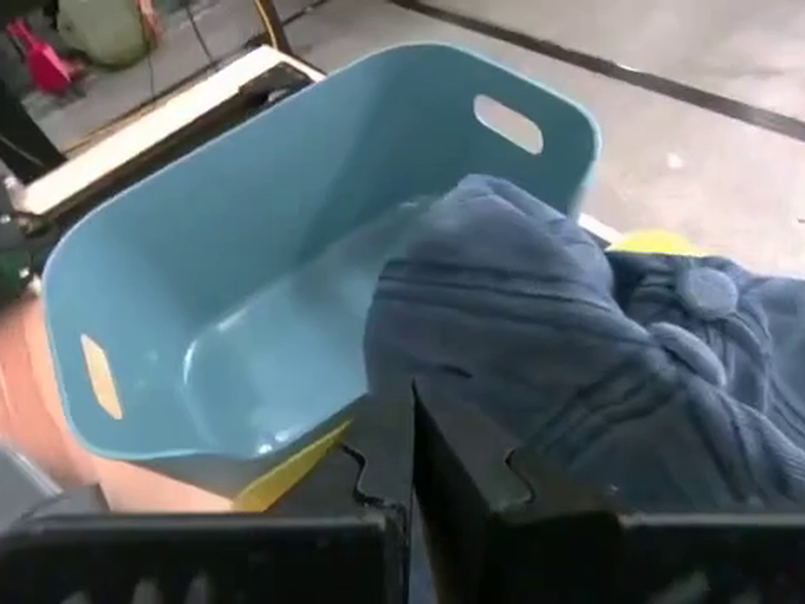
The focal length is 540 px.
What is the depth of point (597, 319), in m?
0.138
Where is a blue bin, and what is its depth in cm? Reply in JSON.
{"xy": [208, 287], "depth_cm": 38.6}
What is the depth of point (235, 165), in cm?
35.1
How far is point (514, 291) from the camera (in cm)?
14.5
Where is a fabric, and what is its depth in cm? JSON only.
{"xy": [659, 366], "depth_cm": 13.5}
